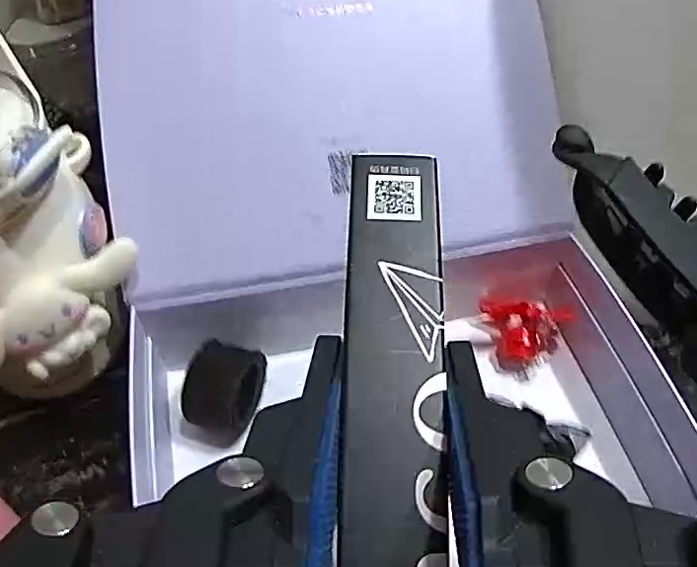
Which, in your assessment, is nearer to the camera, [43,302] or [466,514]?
[466,514]

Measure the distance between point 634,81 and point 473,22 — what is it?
0.09 metres

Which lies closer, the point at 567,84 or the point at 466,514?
the point at 466,514

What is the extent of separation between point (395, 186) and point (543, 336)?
209mm

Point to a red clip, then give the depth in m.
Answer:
(517, 322), 0.306 m

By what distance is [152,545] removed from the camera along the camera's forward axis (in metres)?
0.07

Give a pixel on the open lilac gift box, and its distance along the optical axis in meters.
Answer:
(646, 380), 0.251 meters

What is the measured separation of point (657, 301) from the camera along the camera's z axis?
0.13 meters

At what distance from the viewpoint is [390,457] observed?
102mm

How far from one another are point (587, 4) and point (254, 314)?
0.22m

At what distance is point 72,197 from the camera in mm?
246

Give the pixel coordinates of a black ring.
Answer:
(221,386)

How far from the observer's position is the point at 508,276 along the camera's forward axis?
30.8cm

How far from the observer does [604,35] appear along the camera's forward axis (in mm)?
260

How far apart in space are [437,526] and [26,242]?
0.20m

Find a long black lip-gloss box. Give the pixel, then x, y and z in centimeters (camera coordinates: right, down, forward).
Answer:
[392,322], at (0.8, 0.7, 11.1)

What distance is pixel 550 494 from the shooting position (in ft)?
0.25

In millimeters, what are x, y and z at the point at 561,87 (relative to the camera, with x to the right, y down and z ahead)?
(109, -99, 286)

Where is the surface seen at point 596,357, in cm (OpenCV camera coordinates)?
(12.5, 4.0, 28.8)

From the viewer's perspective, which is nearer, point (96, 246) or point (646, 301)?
point (646, 301)

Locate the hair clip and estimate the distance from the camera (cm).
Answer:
(646, 223), 12.5 cm

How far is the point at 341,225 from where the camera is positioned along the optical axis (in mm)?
277
